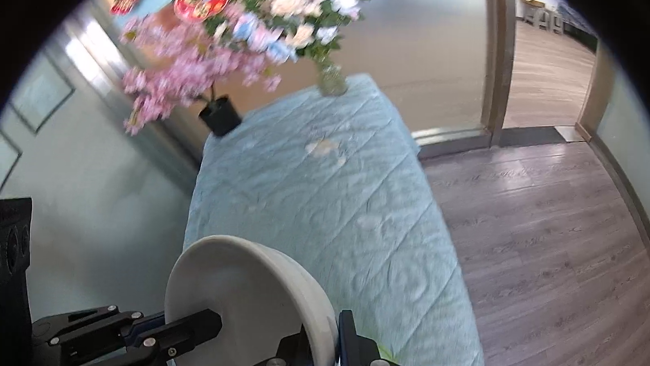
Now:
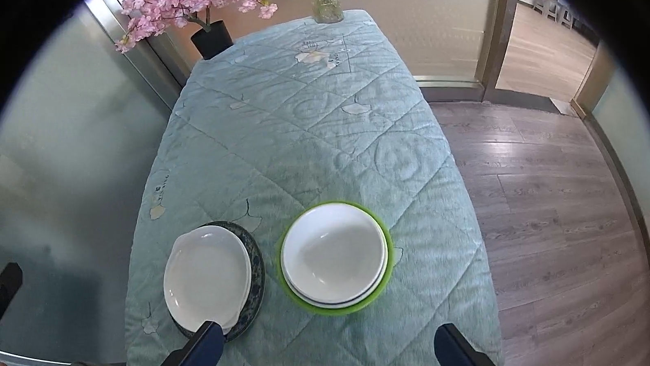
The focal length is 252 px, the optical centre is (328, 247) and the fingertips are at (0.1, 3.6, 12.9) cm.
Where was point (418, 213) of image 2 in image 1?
[425, 333]
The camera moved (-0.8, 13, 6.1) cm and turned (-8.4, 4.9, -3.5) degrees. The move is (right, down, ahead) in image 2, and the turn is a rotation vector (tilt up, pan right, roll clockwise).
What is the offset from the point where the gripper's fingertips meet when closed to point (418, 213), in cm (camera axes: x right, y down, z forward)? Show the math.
Same point in image 1: (425, 333)
Lens distortion: too large to triangulate
Estimated depth ≈ 31.0 cm
Right of the camera ≈ 11.7 cm
Down from the camera ≈ -4.3 cm
Offset = (right, down, depth) − fingertips = (11.7, -4.3, 31.0) − (0.1, 3.6, 12.9) = (11.6, -7.9, 18.1) cm
Between the fingers? no
